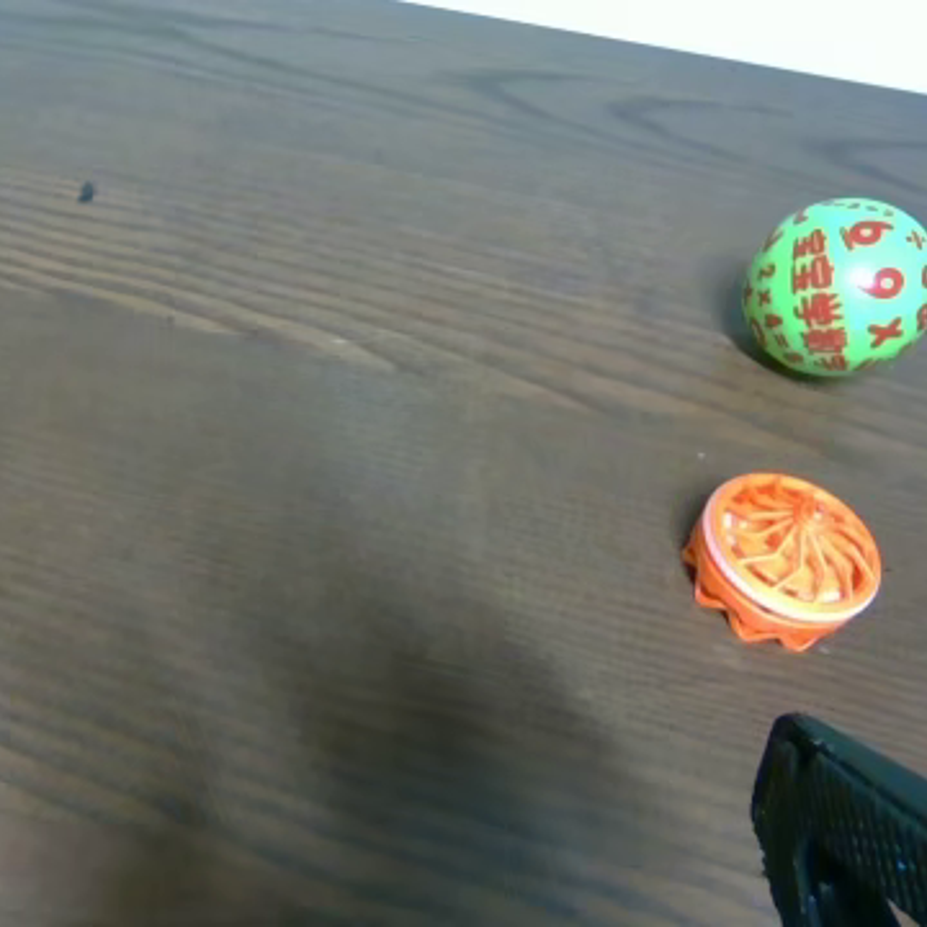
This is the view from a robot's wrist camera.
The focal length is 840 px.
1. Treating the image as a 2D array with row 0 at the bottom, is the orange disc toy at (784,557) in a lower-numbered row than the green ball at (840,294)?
yes
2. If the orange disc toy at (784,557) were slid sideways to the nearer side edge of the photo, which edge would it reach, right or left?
right
